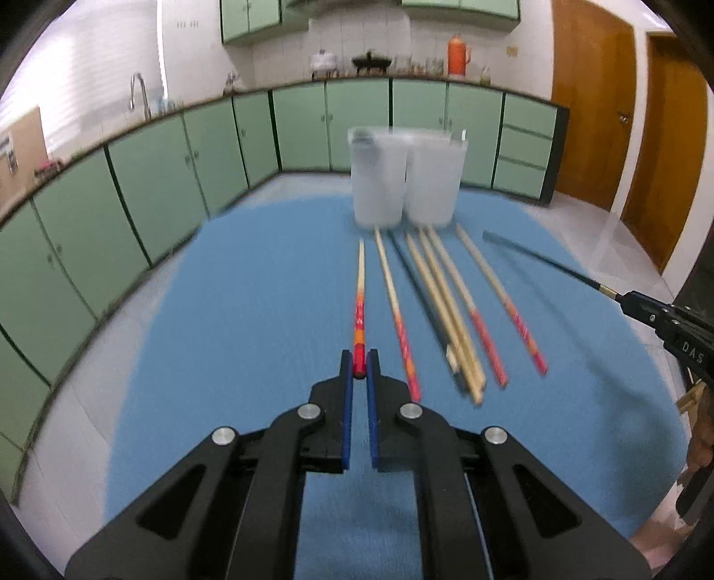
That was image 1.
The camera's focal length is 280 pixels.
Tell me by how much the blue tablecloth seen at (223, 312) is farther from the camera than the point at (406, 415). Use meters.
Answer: 0.2 m.
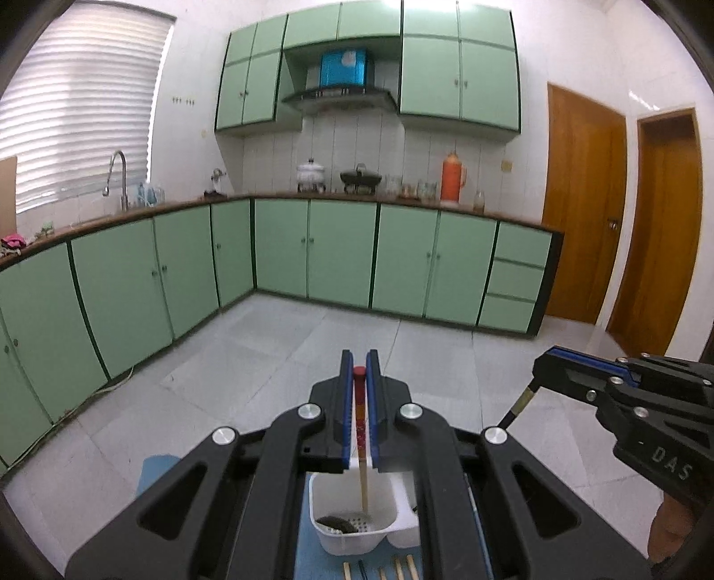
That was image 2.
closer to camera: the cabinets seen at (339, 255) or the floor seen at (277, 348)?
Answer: The floor.
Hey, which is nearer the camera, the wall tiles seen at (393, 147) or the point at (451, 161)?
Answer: The point at (451, 161).
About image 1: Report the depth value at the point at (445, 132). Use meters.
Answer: 1.5 m.
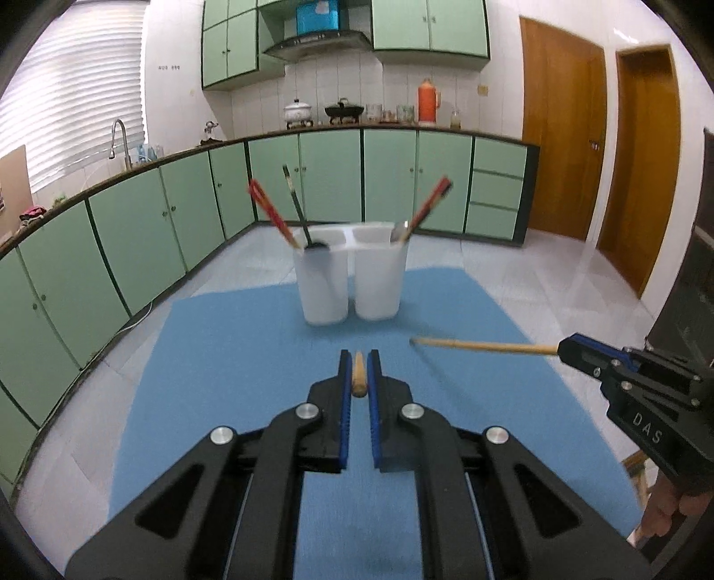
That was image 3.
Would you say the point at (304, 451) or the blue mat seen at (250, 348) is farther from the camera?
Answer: The blue mat seen at (250, 348).
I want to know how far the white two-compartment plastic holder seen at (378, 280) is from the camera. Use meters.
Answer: 0.4 m.
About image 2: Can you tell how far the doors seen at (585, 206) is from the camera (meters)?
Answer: 1.6 m.
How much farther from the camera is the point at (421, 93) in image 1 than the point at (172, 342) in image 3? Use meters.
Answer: 1.0 m.
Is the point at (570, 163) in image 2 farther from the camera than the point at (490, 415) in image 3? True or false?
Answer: True.
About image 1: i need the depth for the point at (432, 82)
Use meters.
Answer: 1.3 m.
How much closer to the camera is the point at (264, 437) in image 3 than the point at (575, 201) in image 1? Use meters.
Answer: 1.7 m.
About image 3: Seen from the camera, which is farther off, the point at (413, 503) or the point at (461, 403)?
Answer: The point at (461, 403).
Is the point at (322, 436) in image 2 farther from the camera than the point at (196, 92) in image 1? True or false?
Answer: False.
